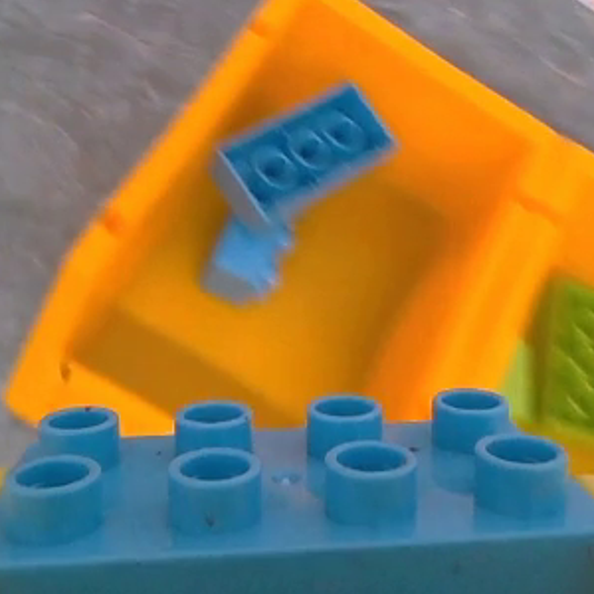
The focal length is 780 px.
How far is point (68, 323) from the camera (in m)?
0.234
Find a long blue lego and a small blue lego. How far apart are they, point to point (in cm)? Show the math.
Long blue lego: pixel (288, 161), depth ≈ 27.8 cm
Small blue lego: pixel (244, 268), depth ≈ 28.5 cm
Offset across the image ≈ 4.2 cm
Depth offset = 28.5 - 27.8 = 0.7 cm
Distance = √(offset across the image² + depth offset²) = √(4.2² + 0.7²) = 4.3 cm
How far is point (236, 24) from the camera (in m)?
0.362
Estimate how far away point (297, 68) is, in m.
0.312
